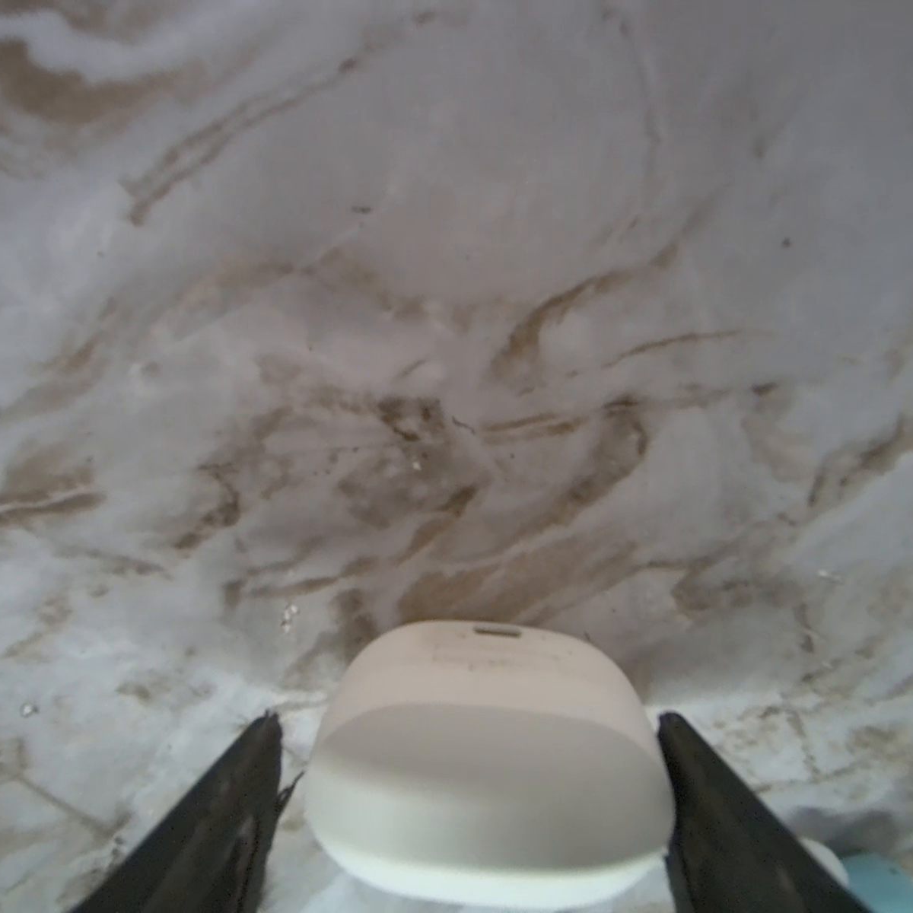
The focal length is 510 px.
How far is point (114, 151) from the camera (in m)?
0.076
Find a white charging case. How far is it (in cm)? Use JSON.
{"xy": [558, 828], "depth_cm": 7.1}
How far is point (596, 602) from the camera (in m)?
0.097
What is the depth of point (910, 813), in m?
0.109
